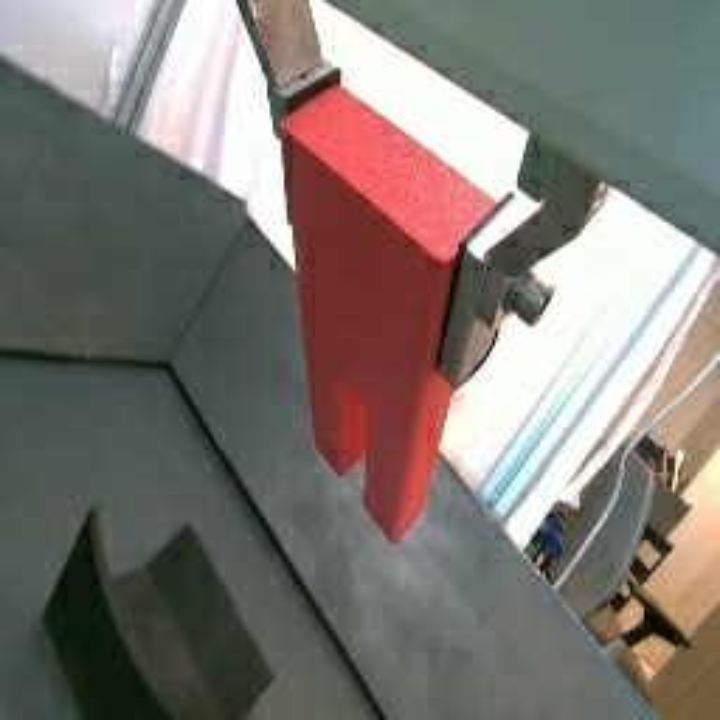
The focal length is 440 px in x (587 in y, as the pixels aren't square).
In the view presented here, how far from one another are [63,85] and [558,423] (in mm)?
1034

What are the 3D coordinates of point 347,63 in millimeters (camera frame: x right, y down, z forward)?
(-7, -393, 766)

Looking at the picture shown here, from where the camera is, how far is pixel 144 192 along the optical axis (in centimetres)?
53.1

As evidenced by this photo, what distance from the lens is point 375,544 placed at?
0.486m

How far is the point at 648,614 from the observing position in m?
1.575

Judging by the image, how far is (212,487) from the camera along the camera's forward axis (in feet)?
1.572

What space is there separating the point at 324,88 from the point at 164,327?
48.3 centimetres

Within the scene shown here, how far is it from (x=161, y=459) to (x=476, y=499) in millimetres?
356

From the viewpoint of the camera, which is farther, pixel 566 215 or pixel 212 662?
pixel 212 662

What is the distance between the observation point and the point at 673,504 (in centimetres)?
344.1

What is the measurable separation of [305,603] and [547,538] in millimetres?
626

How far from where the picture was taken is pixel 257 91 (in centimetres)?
82.6

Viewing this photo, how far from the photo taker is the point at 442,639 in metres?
0.450

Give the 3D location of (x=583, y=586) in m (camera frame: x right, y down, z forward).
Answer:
(0.923, 0.667, 1.735)

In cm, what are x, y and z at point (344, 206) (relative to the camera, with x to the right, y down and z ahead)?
(-0.2, -3.2, 11.9)

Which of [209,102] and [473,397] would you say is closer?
[473,397]

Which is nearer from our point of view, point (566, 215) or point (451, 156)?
point (566, 215)

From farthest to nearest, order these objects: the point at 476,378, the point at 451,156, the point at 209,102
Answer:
the point at 209,102, the point at 451,156, the point at 476,378

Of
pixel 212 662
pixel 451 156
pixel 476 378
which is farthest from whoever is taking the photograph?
pixel 451 156

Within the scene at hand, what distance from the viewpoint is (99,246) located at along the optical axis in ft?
1.580

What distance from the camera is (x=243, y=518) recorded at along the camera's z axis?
1.578 feet

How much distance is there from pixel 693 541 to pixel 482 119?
4008 mm

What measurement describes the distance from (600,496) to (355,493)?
61.54 inches
